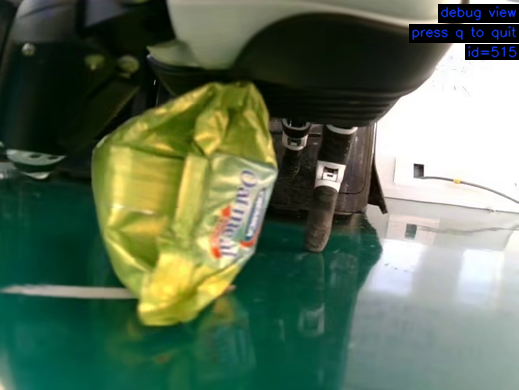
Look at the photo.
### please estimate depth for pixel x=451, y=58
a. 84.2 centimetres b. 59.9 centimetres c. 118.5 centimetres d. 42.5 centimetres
a

